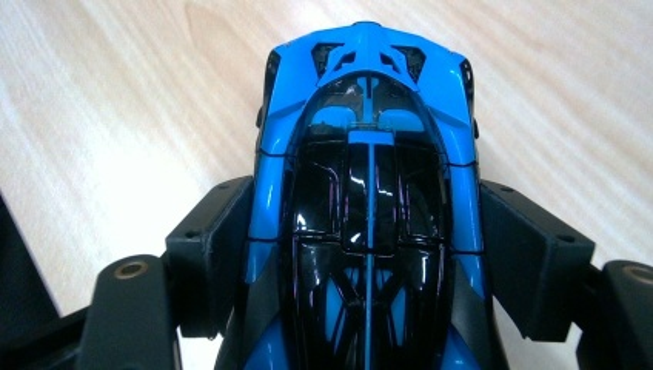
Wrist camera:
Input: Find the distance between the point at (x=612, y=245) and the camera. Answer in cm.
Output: 14.4 centimetres
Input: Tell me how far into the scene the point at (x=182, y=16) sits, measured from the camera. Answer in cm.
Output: 18.7 centimetres
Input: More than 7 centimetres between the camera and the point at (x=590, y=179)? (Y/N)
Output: Y
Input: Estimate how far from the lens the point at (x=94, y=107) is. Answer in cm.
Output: 17.0 centimetres
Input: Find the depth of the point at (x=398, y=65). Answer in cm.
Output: 9.5 centimetres
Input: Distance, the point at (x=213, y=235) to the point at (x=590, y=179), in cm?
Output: 17.0 centimetres
